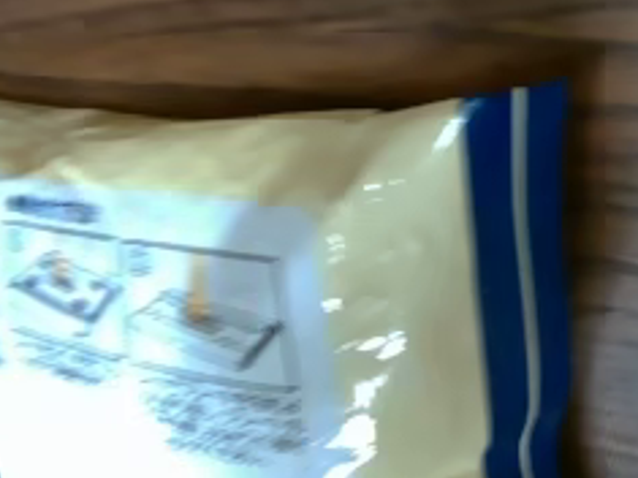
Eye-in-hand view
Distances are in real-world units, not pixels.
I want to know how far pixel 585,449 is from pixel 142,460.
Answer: They're about 79 mm apart.
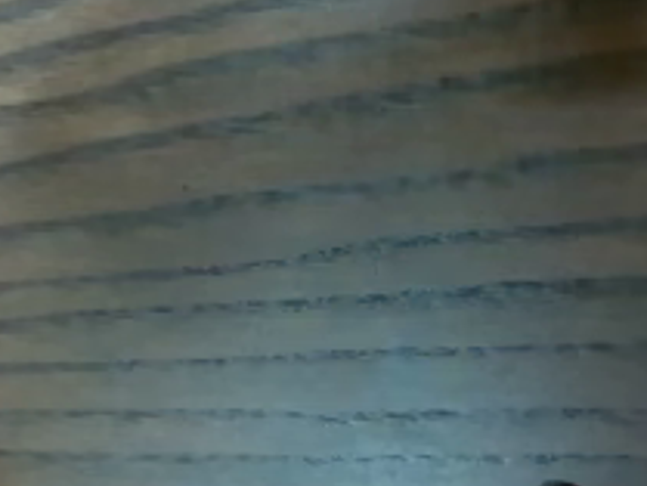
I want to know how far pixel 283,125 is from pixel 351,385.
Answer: They're about 42 mm apart.
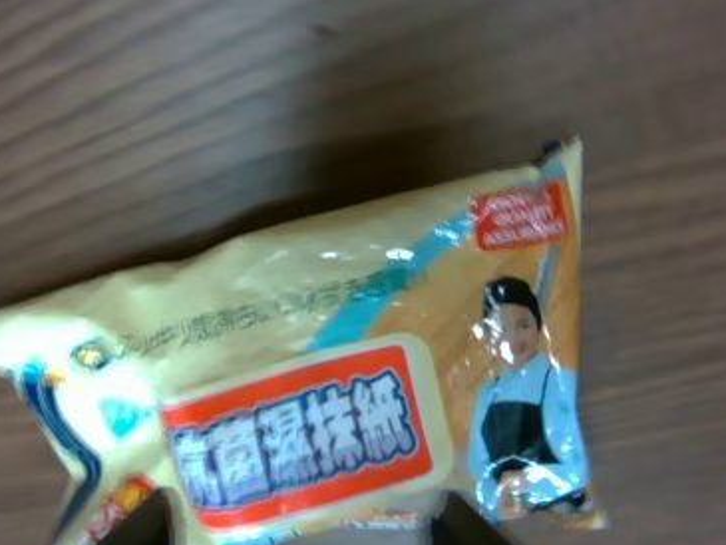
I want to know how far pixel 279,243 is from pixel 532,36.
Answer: They're about 97 mm apart.
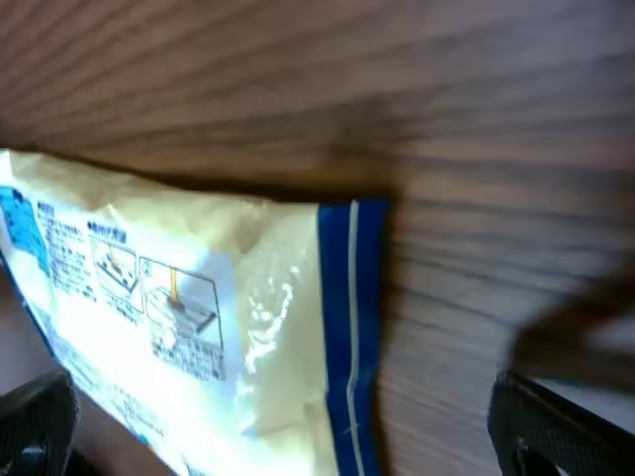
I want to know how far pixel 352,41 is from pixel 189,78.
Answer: They're about 54 mm apart.
